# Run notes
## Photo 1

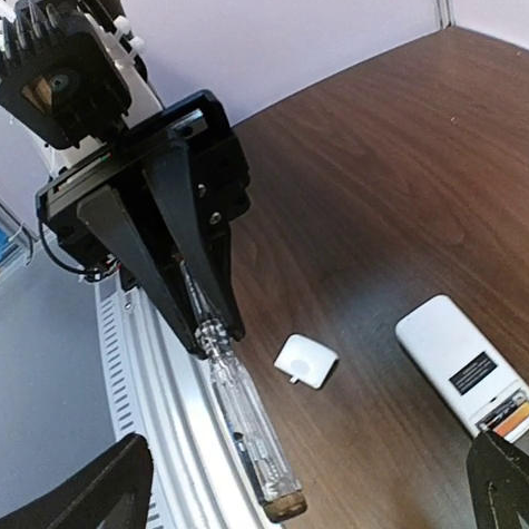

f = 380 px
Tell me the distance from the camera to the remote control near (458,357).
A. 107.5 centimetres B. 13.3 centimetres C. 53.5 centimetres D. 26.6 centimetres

D

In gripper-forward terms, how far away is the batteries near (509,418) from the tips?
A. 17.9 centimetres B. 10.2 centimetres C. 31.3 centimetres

B

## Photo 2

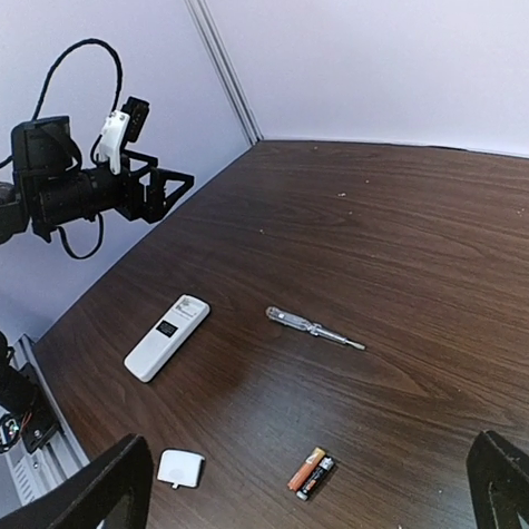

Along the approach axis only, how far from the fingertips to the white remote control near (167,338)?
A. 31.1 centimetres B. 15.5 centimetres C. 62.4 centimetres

A

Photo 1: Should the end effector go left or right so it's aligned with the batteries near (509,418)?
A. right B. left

A

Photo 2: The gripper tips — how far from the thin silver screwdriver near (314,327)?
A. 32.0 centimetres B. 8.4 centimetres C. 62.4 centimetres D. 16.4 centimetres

A

